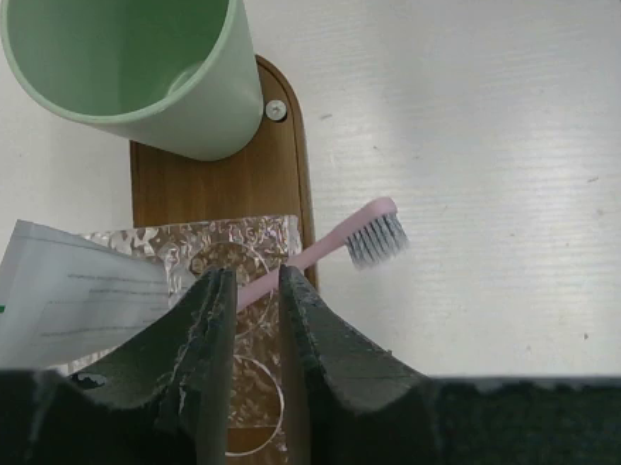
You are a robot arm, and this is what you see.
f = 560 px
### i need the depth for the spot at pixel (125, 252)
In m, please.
0.219 m

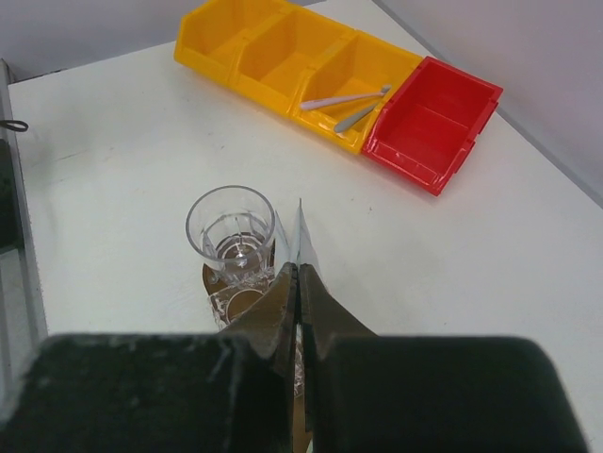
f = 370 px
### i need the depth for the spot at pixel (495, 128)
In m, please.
0.581 m

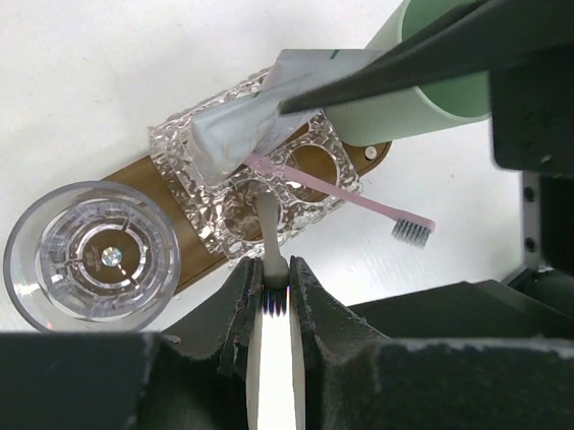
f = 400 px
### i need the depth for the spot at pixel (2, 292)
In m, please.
0.280 m

